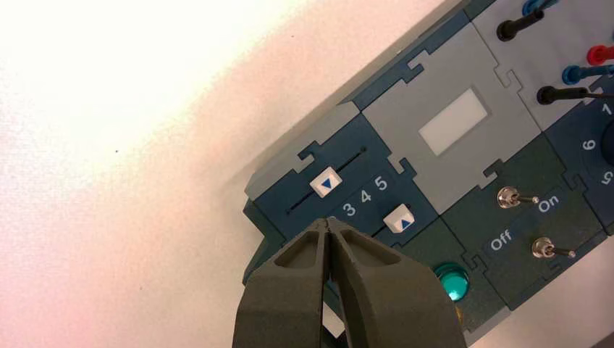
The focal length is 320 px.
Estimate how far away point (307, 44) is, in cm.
29.1
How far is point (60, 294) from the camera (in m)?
0.31
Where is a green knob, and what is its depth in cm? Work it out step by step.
Position in the image: (450, 273)
Endpoints: (445, 264), (464, 296)
Size in pixels = √((464 − 445)² + (296 − 264)²) = 37 px
True size ≈ 2.7 cm
Distance = focal length × true size / size in pixels = 320 × 2.7 / 37 = 23.4 cm
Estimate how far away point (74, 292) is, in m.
0.31
